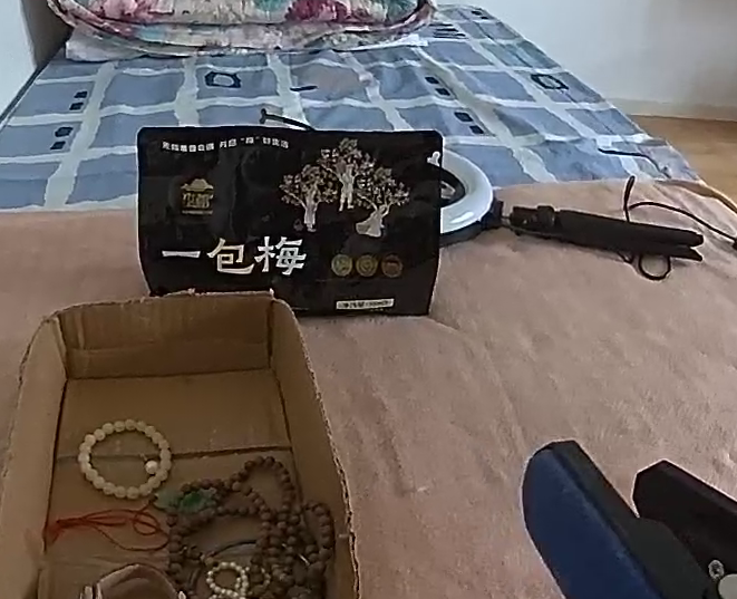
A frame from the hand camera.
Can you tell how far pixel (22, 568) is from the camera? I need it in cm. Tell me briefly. Pixel (22, 568) appears at a camera distance of 30.7 cm.
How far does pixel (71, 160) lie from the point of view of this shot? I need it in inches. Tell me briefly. The estimated depth of pixel (71, 160) from the camera is 31.2 in.
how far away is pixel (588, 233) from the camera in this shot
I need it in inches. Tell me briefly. From the lens, pixel (588, 233) is about 26.6 in away.
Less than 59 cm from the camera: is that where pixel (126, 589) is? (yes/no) yes
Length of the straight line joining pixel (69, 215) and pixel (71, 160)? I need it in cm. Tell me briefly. The straight-line distance between pixel (69, 215) and pixel (71, 160) is 19.4 cm.
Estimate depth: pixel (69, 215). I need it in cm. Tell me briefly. Relative to the camera, pixel (69, 215) sits at a depth of 63.9 cm.
